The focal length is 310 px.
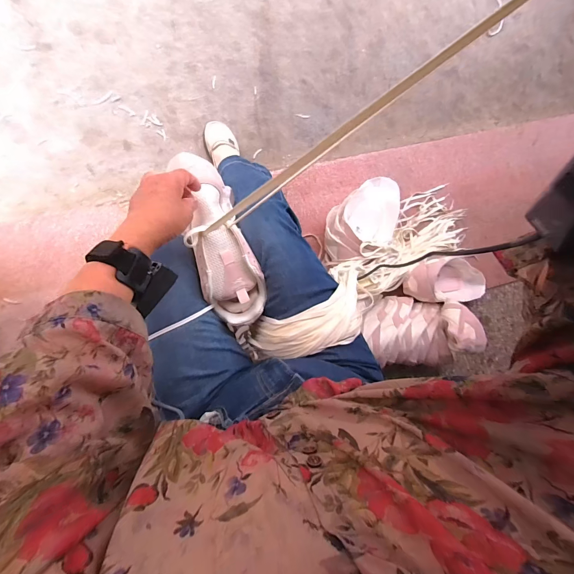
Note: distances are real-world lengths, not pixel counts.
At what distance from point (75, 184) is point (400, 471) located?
3.278ft

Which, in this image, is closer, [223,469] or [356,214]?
[223,469]

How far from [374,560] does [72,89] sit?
1.144 m

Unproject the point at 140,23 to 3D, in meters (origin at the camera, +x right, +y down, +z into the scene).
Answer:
(-0.410, -0.738, 0.886)

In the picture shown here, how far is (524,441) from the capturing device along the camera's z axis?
0.207 meters

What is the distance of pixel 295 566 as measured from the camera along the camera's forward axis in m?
0.165

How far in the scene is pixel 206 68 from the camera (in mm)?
910

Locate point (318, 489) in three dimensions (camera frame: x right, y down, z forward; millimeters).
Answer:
(22, 138, 210)

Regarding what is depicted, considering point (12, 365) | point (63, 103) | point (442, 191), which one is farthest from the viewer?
point (442, 191)

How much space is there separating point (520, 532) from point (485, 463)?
0.057 meters

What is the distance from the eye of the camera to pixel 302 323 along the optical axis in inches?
18.66

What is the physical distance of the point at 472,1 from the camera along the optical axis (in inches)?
39.99

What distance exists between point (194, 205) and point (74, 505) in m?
0.325

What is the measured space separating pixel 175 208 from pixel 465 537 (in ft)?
1.207

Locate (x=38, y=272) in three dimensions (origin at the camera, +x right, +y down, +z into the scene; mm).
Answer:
(-634, -37, 806)

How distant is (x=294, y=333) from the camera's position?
47.3 centimetres

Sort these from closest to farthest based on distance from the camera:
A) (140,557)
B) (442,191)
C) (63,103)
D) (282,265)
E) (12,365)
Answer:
1. (140,557)
2. (12,365)
3. (282,265)
4. (63,103)
5. (442,191)

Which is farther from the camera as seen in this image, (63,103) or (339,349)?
(63,103)

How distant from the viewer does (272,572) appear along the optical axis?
0.163m

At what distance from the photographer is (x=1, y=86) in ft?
2.760

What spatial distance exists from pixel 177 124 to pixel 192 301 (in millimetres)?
666

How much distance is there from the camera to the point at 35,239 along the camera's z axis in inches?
31.55

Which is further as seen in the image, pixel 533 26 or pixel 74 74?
pixel 533 26
